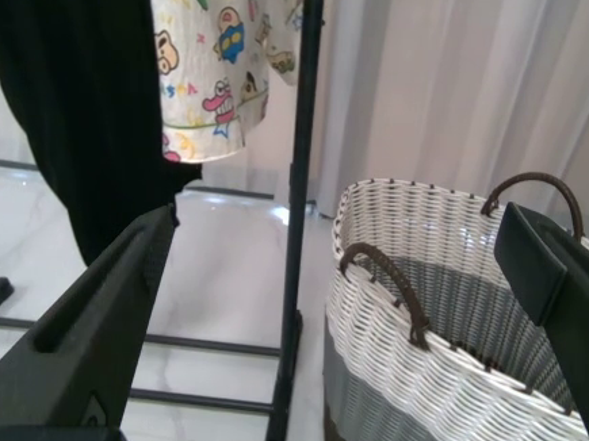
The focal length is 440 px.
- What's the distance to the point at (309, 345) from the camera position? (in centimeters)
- 100.8 centimeters
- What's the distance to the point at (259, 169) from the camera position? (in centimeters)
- 151.8 centimeters
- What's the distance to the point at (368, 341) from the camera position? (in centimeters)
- 52.4 centimeters
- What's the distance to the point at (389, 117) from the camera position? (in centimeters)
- 133.4 centimeters
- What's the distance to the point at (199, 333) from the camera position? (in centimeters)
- 101.0 centimeters
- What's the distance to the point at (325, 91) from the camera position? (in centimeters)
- 129.6 centimeters
